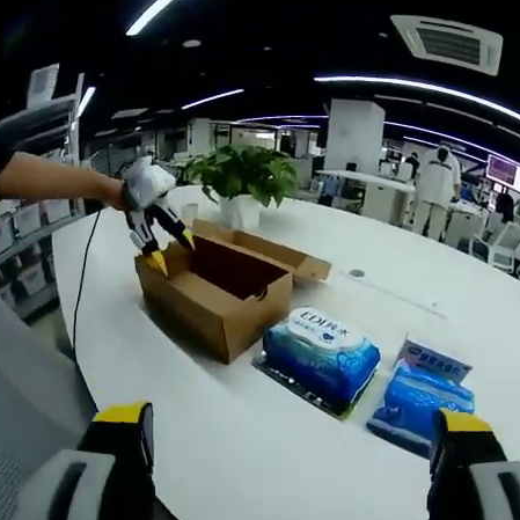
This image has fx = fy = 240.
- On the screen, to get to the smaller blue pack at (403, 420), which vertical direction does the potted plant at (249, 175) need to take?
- down
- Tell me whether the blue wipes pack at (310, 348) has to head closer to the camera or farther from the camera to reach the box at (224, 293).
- farther
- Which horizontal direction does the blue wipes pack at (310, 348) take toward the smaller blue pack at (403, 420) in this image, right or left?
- right
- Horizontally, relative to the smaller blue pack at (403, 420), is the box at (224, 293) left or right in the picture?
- left
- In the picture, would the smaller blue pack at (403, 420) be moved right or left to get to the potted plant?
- left
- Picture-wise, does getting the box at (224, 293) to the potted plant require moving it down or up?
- up
